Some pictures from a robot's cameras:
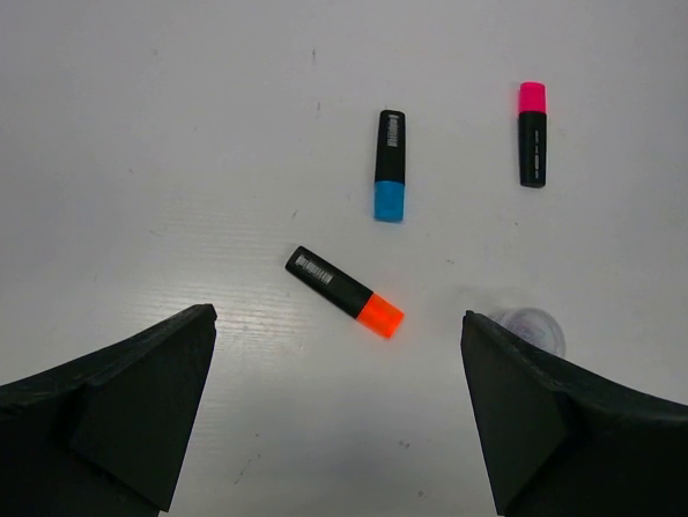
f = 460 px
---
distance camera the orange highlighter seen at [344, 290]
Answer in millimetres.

The depth is 369 mm.

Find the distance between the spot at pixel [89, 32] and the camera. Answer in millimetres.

It's 403 mm away.

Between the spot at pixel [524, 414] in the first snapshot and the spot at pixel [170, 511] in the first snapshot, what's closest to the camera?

That would be the spot at pixel [524, 414] in the first snapshot.

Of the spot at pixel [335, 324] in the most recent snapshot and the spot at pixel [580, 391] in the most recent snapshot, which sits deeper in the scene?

The spot at pixel [335, 324] in the most recent snapshot is deeper.

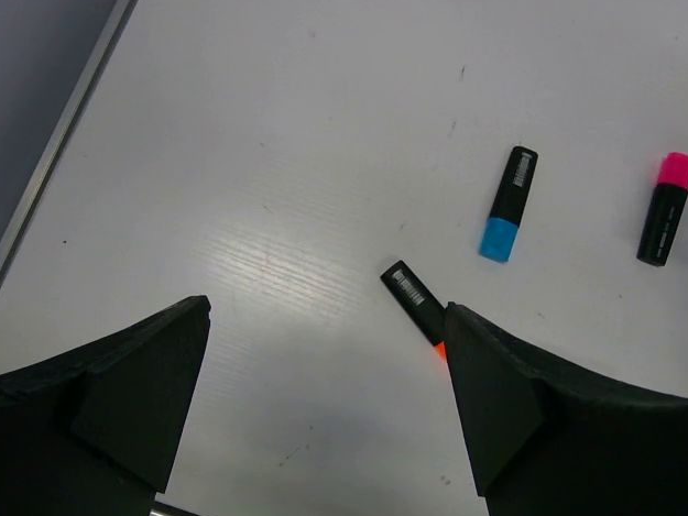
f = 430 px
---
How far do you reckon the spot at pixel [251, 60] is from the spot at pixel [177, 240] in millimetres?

About 172 mm.

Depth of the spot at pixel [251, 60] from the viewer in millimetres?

Close to 382 mm.

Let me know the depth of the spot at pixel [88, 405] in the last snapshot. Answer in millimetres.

Somewhere near 80 mm.

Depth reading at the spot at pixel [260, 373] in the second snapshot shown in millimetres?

Maybe 345 mm.

